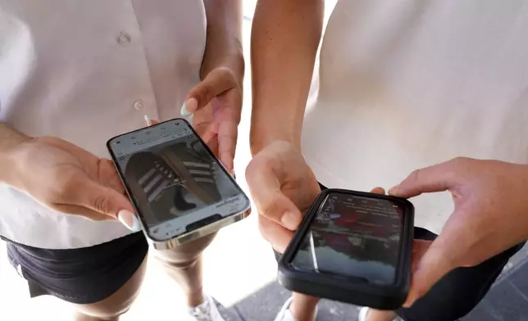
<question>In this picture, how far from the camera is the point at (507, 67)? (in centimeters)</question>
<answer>55.3 cm</answer>
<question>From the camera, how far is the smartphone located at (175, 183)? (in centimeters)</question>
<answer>59.0 cm</answer>
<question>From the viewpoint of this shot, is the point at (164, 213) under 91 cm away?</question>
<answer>yes</answer>
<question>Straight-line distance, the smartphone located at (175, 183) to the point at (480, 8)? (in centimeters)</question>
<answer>27.5 cm</answer>
